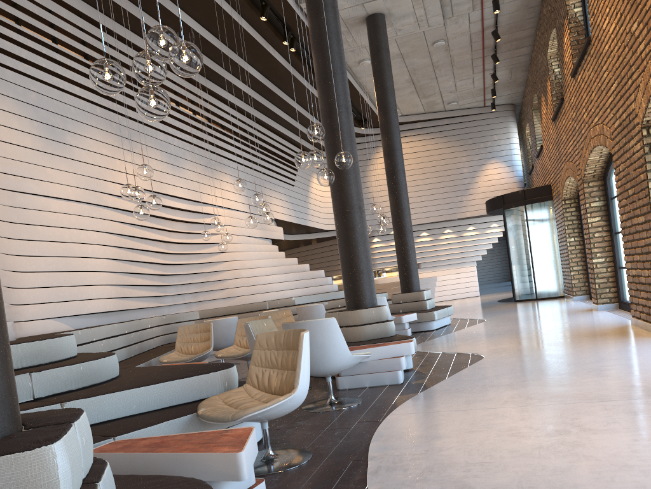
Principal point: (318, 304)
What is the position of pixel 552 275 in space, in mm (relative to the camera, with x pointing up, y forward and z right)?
(731, 13746, 5718)

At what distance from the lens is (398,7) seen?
1047 centimetres

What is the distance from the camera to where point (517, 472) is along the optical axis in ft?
8.76

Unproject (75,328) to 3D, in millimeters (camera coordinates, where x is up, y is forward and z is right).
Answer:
(-284, 6927, -3011)

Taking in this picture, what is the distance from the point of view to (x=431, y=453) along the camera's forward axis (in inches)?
123

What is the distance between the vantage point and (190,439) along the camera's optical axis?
269 centimetres

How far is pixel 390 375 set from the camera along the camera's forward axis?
535 centimetres

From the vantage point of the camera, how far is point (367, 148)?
60.7ft

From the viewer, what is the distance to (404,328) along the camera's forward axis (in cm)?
956

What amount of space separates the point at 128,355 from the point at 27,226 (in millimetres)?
2441

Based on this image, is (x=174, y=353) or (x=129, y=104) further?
(x=129, y=104)

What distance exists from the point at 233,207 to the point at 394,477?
9.50m

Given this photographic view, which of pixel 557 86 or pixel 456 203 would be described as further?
pixel 456 203

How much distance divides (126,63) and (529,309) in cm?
878

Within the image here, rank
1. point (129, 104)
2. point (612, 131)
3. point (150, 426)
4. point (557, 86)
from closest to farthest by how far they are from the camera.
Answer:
point (150, 426)
point (612, 131)
point (129, 104)
point (557, 86)

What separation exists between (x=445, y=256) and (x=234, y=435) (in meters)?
17.9

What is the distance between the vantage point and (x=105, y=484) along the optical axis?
1660mm

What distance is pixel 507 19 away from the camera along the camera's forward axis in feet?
39.1

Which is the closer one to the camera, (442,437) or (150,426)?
(150,426)

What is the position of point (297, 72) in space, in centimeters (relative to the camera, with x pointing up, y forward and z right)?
(526, 1268, -48)

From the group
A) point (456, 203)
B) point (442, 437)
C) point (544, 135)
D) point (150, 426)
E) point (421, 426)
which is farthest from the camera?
point (456, 203)

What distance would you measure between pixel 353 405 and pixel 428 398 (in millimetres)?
617

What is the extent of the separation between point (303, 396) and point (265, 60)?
32.4ft
